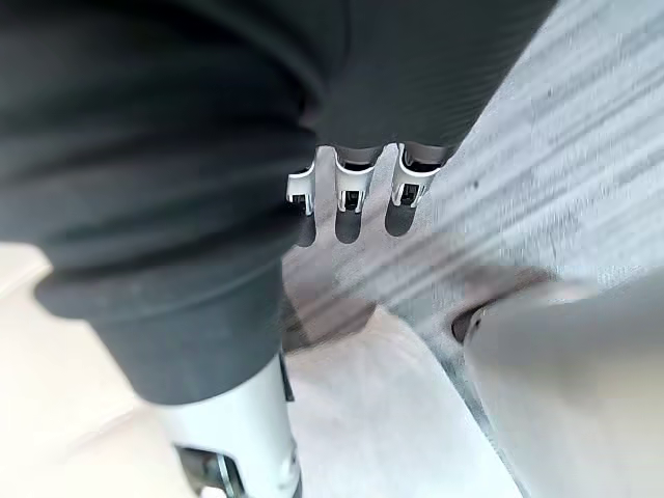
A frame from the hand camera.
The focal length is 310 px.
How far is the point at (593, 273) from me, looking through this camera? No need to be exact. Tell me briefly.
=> It's about 45 centimetres away.
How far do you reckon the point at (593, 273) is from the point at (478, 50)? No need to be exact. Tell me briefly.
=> Around 52 centimetres.
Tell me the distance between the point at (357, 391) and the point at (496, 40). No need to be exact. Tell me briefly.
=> About 35 centimetres, straight-line.
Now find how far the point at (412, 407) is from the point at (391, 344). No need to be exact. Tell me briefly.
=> About 10 centimetres apart.
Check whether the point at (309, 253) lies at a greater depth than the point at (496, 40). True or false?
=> true
